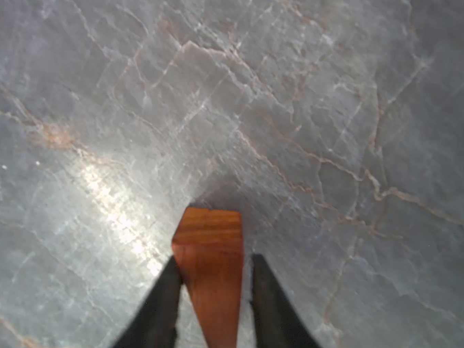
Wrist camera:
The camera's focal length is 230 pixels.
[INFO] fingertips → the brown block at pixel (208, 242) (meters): 0.02
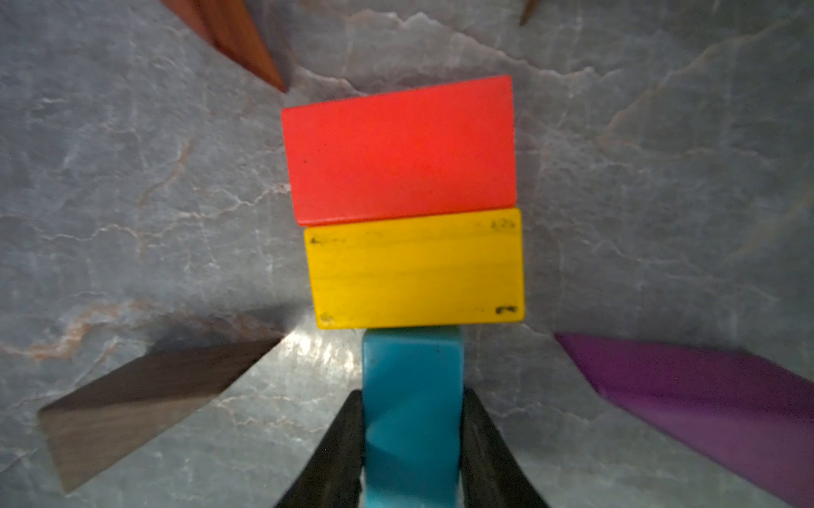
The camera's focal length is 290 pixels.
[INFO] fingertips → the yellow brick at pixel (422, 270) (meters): 0.05
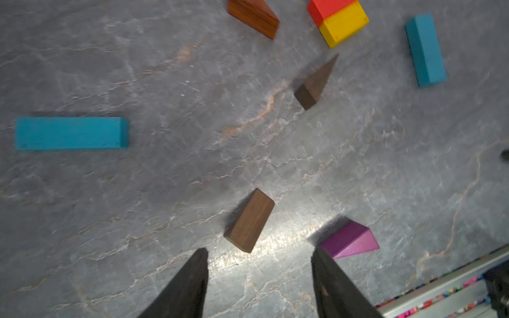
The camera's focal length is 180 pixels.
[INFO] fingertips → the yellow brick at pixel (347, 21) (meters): 0.27
